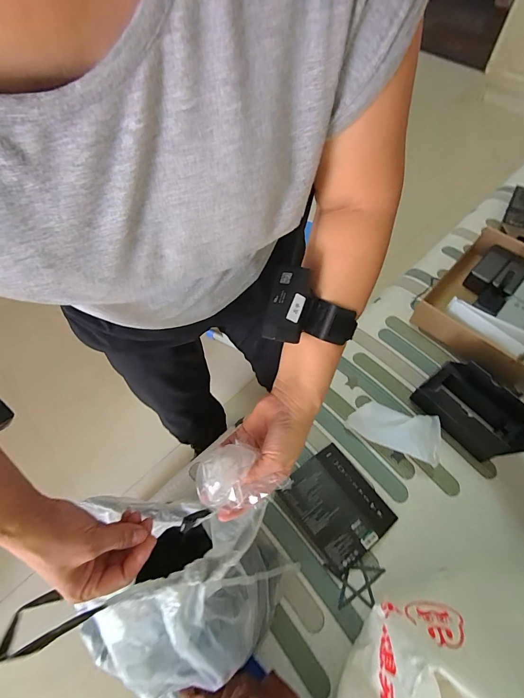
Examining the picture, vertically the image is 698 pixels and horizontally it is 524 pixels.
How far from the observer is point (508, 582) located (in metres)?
0.516

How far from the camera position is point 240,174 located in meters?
0.222

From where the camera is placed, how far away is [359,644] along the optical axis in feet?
1.669

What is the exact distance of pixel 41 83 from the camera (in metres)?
0.171

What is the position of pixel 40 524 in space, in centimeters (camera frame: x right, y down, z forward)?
(-18.7, 14.8, 29.5)

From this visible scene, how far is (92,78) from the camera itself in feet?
0.546

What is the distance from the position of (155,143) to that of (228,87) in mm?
51

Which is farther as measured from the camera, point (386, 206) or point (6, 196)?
point (386, 206)

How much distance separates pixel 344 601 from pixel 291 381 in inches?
18.83

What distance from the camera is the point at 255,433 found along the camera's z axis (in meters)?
0.374

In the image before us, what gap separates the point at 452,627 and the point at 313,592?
0.241 metres

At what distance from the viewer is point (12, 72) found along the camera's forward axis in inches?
6.39

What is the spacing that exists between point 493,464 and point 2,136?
2.828ft

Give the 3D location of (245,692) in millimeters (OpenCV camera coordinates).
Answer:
(-22, 464, 472)

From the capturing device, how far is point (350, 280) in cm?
32.9

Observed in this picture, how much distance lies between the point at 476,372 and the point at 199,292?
0.608 meters

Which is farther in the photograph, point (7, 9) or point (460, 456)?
point (460, 456)

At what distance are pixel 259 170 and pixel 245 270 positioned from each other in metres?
0.178

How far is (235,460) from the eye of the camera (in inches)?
12.70

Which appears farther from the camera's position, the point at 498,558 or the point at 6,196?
the point at 498,558

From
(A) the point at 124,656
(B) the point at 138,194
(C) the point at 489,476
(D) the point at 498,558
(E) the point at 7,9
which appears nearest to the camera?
(E) the point at 7,9

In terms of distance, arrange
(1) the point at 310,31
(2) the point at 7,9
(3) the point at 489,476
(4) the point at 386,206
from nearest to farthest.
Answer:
(2) the point at 7,9 < (1) the point at 310,31 < (4) the point at 386,206 < (3) the point at 489,476

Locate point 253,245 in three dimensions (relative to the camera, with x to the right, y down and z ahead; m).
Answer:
(-0.007, -0.084, 0.284)
